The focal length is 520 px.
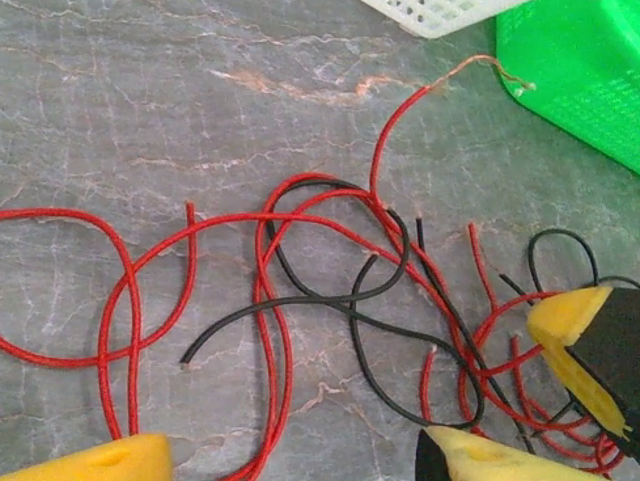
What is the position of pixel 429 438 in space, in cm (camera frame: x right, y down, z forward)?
(1.8, 3.3, 8.5)

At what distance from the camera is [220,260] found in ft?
0.769

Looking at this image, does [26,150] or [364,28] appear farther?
[364,28]

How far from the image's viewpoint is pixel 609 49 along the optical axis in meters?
0.314

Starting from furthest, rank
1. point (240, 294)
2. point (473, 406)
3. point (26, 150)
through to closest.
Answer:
1. point (473, 406)
2. point (240, 294)
3. point (26, 150)

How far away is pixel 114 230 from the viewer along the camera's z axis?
212 millimetres

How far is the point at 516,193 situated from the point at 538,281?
0.063 meters

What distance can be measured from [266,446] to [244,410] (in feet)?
0.058

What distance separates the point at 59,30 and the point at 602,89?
1.050ft

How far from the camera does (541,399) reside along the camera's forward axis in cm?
32.4

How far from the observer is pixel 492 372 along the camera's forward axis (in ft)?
0.968

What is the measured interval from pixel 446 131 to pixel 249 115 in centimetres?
14.5

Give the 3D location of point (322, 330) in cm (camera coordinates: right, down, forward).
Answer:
(0.1, 4.5, 25.3)

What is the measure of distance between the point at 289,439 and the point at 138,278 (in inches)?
3.86

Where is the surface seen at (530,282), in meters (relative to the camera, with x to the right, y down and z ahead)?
(0.140, 0.028, 0.351)

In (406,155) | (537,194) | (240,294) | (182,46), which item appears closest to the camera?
(240,294)

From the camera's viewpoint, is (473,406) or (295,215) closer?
(295,215)

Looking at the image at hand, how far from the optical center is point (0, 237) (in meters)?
0.188

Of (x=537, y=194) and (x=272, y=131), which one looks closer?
(x=272, y=131)

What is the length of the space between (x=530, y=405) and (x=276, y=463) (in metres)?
0.175

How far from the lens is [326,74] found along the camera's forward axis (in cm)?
30.5

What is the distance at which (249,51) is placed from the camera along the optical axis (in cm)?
28.0

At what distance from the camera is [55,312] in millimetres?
191
